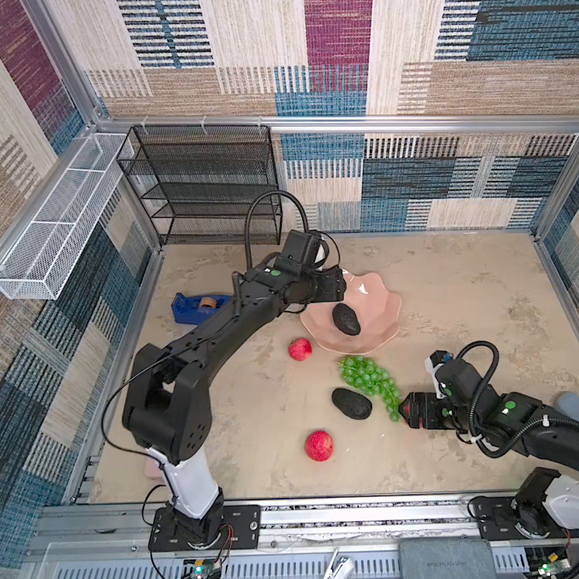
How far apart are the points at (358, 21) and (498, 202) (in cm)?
65.6
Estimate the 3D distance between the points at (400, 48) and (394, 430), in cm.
81.5
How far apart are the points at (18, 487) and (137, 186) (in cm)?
74.3
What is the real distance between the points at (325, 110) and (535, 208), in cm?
70.9
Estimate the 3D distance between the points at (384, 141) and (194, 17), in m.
0.502
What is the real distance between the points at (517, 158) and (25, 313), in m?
1.184
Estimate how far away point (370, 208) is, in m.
1.212
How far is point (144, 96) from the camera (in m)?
0.916
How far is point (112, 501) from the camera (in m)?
0.782
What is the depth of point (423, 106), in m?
0.960
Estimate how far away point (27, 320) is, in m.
0.747
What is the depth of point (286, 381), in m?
0.943
